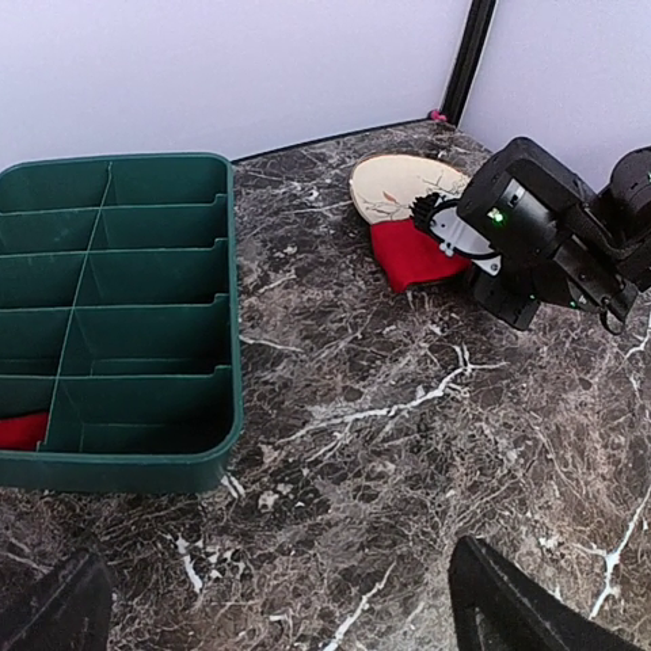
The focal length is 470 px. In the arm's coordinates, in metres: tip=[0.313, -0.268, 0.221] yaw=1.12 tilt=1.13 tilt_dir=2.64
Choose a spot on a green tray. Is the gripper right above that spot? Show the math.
Green tray: pixel (84, 301)
Going straight down, the gripper lands at: (246, 630)
Error right in the picture: about -0.132 m
Error up in the picture: about 0.220 m
Picture right, in the arm's axes = (cos(yaw), sin(yaw)) = (cos(1.12), sin(1.12)) = (0.436, 0.900)
Picture up, in the arm's axes = (-sin(yaw), cos(yaw)) = (-0.900, 0.436)
Move = error right * picture right + error up * picture up = -0.132 * (0.436, 0.900) + 0.220 * (-0.900, 0.436) = (-0.256, -0.023) m
Target = tip + move = (0.313, -0.268) + (-0.256, -0.023) = (0.057, -0.291) m
Length of the move = sqrt((-0.256)^2 + (-0.023)^2) = 0.257 m
Lined up (within 0.02 m)? 0.257 >= 0.02, so no
